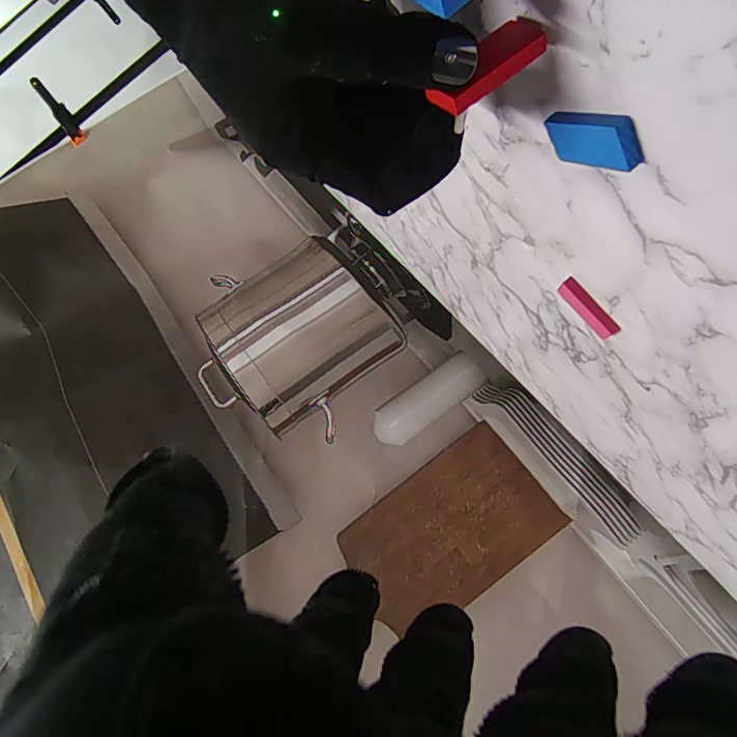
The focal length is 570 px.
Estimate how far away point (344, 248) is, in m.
0.89
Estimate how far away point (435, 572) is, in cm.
66.9
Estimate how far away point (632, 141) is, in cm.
20.8
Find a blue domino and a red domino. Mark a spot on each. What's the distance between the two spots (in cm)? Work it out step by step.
Blue domino: at (593, 138), depth: about 21.9 cm
Red domino: at (593, 314), depth: about 34.4 cm
Difference in the image plane: about 6.9 cm
Depth difference = 34.4 - 21.9 = 12.5 cm
Total distance = sqrt(difference in the image plane^2 + depth difference^2) = sqrt(6.9^2 + 12.5^2) = 14.3 cm
